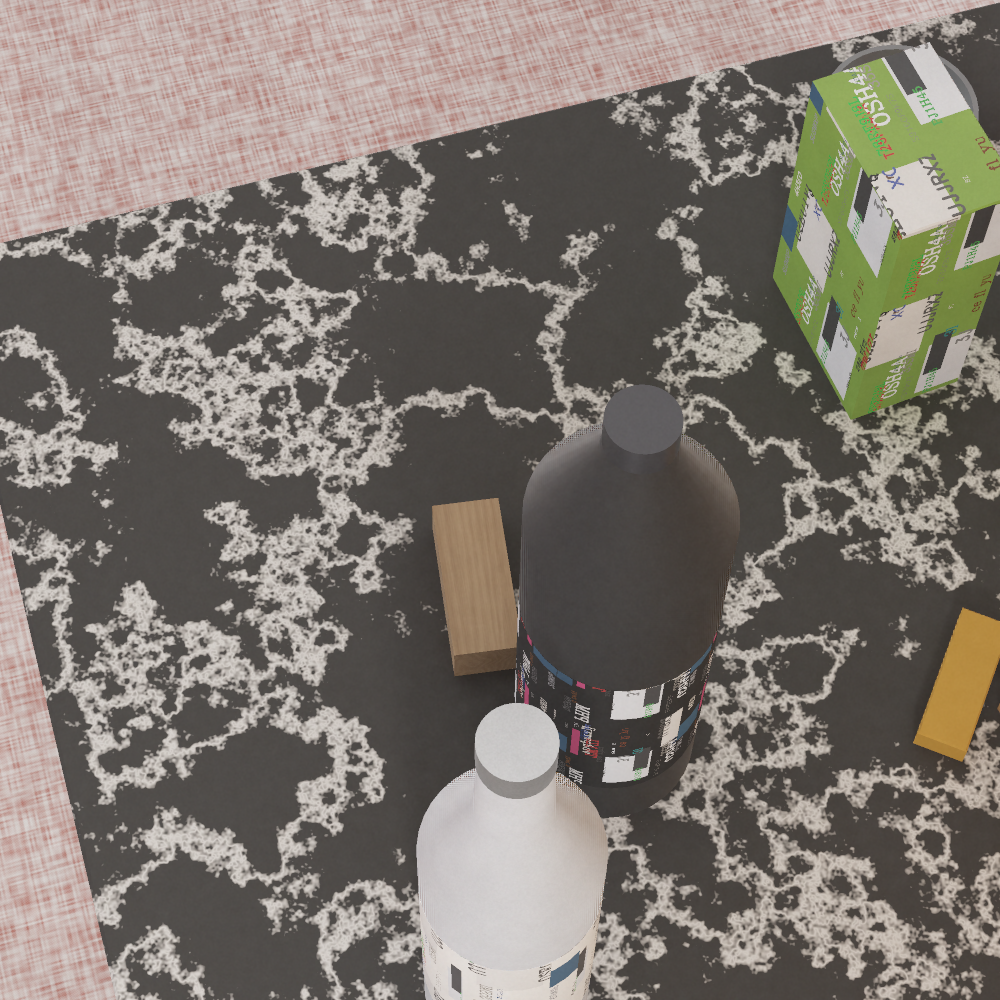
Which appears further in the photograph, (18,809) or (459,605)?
(18,809)

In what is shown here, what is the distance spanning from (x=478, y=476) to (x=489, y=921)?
1.174 feet

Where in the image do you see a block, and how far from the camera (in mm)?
(961, 686), 1179 mm

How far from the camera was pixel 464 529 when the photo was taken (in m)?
1.203

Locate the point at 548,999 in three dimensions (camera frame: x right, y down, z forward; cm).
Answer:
(2.0, 21.1, 102.2)

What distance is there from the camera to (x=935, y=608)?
121.4 cm

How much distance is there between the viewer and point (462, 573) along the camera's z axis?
1192 mm

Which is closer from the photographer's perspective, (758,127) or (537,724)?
(537,724)

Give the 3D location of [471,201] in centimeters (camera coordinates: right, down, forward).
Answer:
(-1.6, -16.3, 132.5)

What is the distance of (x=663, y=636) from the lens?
0.979 m

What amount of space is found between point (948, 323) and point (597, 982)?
0.370 meters

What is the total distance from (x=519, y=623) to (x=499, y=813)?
182 millimetres

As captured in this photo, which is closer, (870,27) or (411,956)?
(411,956)

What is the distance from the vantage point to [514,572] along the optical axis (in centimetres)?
122.1

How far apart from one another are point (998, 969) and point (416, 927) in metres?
0.272

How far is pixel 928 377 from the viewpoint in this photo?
125.6cm

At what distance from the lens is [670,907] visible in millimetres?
1141

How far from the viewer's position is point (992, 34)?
4.533 ft
